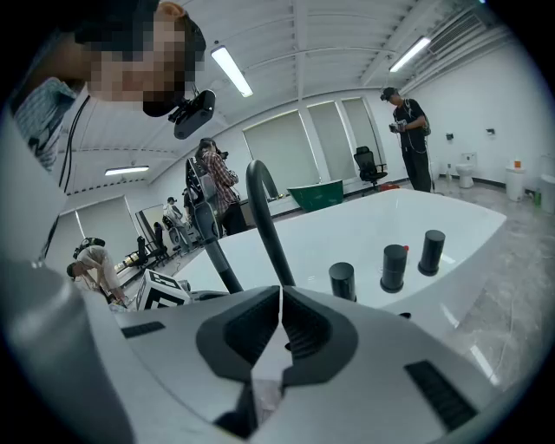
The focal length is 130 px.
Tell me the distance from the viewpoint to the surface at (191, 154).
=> That's 300.8 centimeters.
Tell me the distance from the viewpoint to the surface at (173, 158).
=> That's 280.3 centimeters.
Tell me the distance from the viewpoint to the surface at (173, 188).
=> That's 333.1 centimeters.
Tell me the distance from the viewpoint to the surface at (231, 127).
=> That's 283.8 centimeters.
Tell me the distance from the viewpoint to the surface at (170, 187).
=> That's 332.7 centimeters.
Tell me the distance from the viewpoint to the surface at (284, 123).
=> That's 284.2 centimeters.
